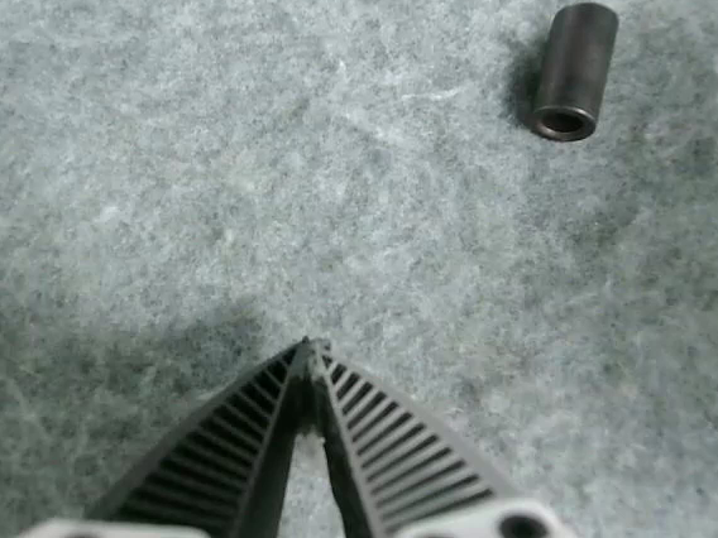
What's the z-distance of the loose black sleeve at (x=573, y=72) from the camera? Give it in mm. Reply in plain English. The distance between the camera and the loose black sleeve at (x=573, y=72) comes out to 153mm.
what is distance of the spot at (x=473, y=411) to the camera
Give it in mm. Reply in plain English. The depth of the spot at (x=473, y=411) is 146mm.
Of the spot at (x=19, y=1) and the spot at (x=611, y=531), which lies nearer to the camera? Reply in plain English. When the spot at (x=19, y=1) and the spot at (x=611, y=531) are compared by distance to the camera, the closer is the spot at (x=611, y=531).
Which one is deeper in the image, the spot at (x=274, y=49) or the spot at (x=132, y=412)? Reply in plain English. When the spot at (x=132, y=412) and the spot at (x=274, y=49) are compared by camera distance, the farther is the spot at (x=274, y=49).
